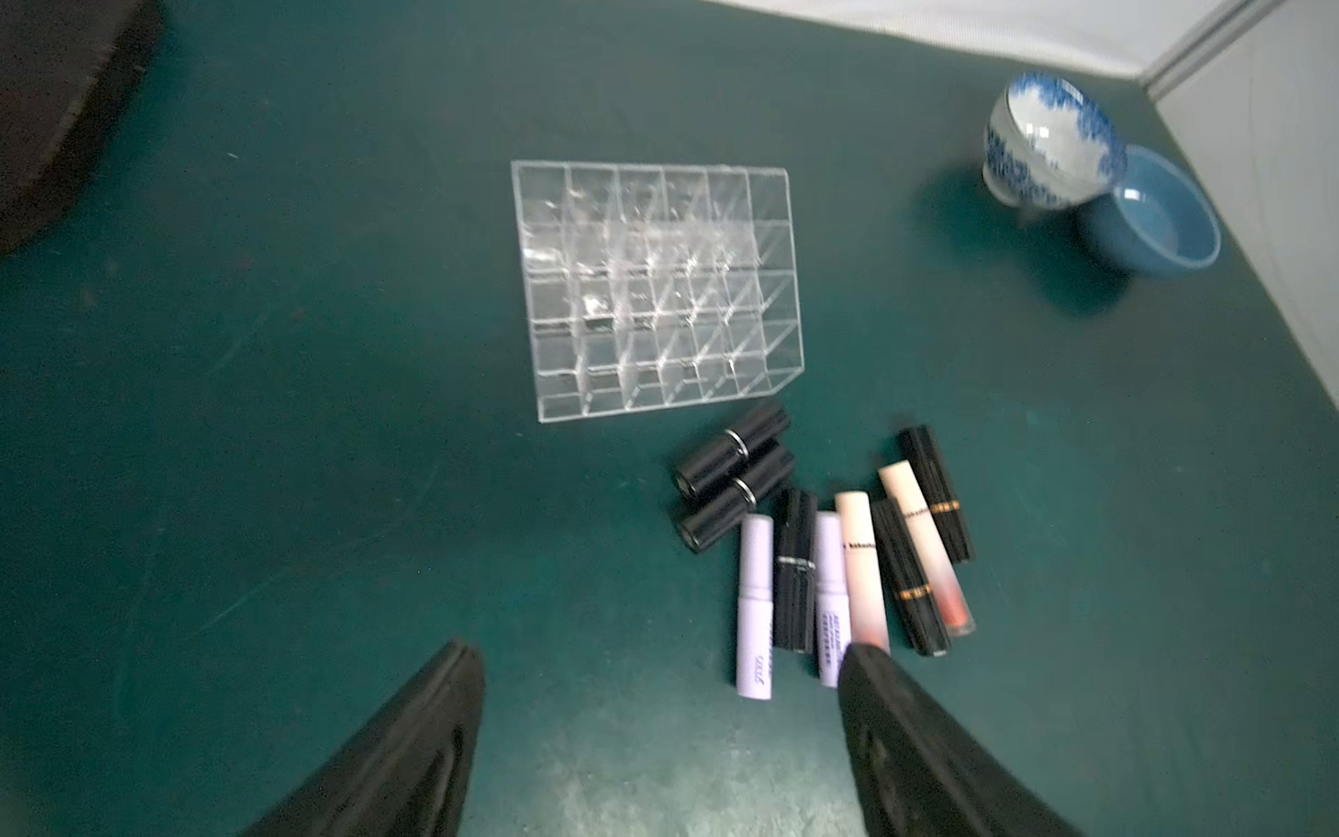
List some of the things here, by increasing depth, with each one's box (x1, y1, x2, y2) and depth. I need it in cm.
pink lip gloss tube: [736, 514, 773, 700]; 23.5 cm
black object: [773, 488, 818, 654]; 23.8 cm
pink lip gloss tube: [814, 512, 851, 688]; 24.4 cm
black object: [679, 443, 794, 552]; 24.9 cm
black object: [674, 399, 790, 504]; 24.9 cm
pink lip gloss tube: [835, 492, 891, 652]; 25.0 cm
black object: [871, 497, 950, 656]; 26.0 cm
pink lip gloss tube: [879, 460, 976, 637]; 28.0 cm
black object: [898, 425, 974, 564]; 29.3 cm
blue and white cup: [983, 73, 1127, 210]; 40.8 cm
blue bowl: [1079, 145, 1222, 276]; 42.9 cm

